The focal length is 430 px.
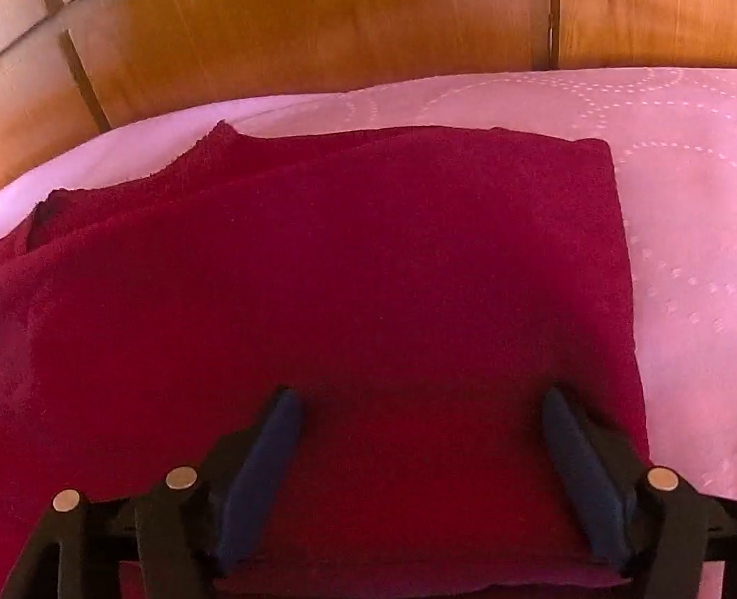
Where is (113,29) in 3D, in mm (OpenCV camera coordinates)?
(-213, -212, 254)

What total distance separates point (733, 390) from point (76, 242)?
256mm

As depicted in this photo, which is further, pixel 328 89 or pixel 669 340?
pixel 328 89

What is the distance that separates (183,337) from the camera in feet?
0.443

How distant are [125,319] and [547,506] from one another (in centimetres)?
14.9

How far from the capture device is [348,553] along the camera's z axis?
3.28 inches

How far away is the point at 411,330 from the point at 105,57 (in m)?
0.348

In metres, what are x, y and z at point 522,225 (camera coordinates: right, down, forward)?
(0.046, -0.022, 0.124)

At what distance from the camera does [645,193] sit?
5.89 inches

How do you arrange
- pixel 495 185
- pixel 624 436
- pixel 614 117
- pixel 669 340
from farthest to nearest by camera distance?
1. pixel 614 117
2. pixel 495 185
3. pixel 669 340
4. pixel 624 436

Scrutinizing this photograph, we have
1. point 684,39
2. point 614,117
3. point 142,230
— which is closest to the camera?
point 142,230

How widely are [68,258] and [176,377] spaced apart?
0.307ft

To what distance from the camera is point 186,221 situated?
0.511 feet

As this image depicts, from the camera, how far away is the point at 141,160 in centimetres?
27.0

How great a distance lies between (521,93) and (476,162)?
123mm

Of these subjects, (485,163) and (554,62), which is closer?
(485,163)

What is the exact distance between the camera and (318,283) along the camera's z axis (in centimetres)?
13.2

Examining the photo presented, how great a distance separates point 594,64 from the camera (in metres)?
0.283

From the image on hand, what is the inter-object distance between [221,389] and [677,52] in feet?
1.358

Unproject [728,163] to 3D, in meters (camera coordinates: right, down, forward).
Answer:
(0.176, -0.068, 0.153)

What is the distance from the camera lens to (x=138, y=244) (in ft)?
0.518

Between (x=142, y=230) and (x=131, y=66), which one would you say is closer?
(x=142, y=230)

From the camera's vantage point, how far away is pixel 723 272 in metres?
0.116
